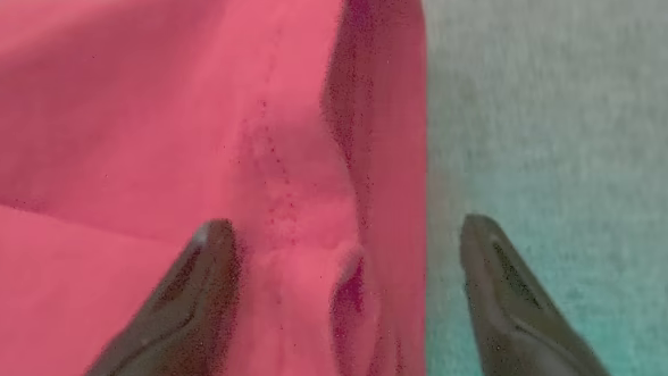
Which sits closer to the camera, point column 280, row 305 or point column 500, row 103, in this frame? point column 280, row 305
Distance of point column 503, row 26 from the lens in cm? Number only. 13.2
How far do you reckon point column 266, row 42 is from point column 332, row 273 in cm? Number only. 4.4
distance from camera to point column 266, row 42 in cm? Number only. 10.2
